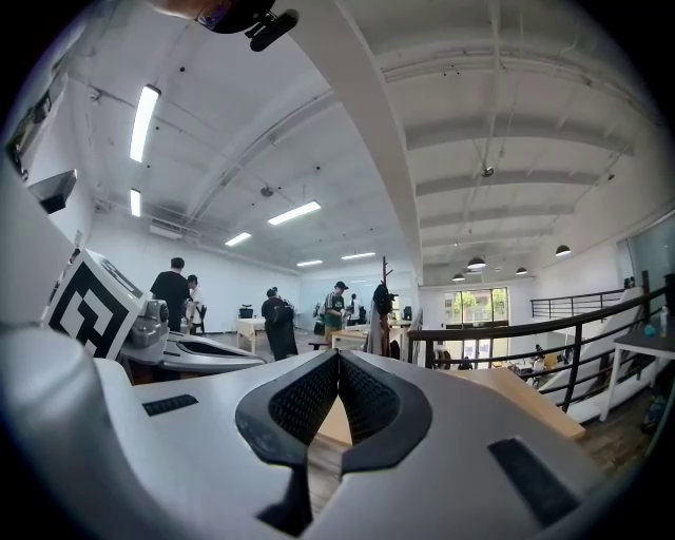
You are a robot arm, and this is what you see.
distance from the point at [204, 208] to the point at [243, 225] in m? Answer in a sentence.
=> It's about 1.37 metres.
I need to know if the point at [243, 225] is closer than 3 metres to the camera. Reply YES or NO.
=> NO
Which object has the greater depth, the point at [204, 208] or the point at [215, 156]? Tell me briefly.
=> the point at [204, 208]
